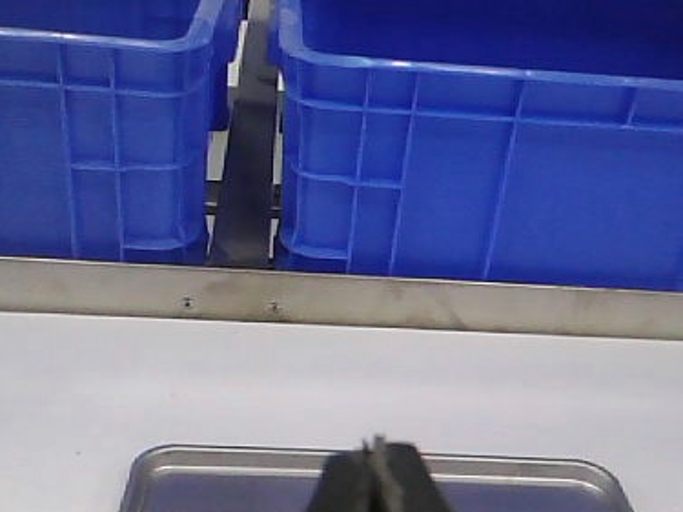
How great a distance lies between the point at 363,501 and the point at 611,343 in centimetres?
53.8

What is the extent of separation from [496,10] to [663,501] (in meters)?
0.511

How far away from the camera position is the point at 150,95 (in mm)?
524

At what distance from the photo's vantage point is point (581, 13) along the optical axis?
32.50 inches

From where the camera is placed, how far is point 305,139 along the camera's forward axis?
55.1 cm

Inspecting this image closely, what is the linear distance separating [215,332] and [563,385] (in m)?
0.220

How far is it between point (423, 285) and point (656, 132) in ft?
0.569

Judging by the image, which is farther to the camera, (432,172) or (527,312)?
(527,312)

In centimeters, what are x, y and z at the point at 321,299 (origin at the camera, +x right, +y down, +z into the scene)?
(-1.3, 2.9, 59.3)

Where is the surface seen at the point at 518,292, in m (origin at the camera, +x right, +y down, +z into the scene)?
(0.118, 0.024, 0.598)

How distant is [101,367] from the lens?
0.524 metres

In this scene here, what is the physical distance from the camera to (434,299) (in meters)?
0.598

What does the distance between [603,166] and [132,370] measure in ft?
1.028

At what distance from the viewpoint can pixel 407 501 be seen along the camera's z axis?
95mm

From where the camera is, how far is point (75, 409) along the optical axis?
0.483m

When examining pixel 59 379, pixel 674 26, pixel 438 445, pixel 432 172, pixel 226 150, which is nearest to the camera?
pixel 438 445

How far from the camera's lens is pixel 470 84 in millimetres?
529

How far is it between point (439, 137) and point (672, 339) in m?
0.221

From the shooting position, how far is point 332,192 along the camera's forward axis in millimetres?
568

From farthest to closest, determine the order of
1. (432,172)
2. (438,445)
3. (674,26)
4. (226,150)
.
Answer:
1. (674,26)
2. (226,150)
3. (432,172)
4. (438,445)

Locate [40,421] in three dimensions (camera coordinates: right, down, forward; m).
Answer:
(-0.156, 0.086, 0.470)

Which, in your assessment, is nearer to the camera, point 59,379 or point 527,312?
point 59,379

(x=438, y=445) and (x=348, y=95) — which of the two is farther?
(x=348, y=95)
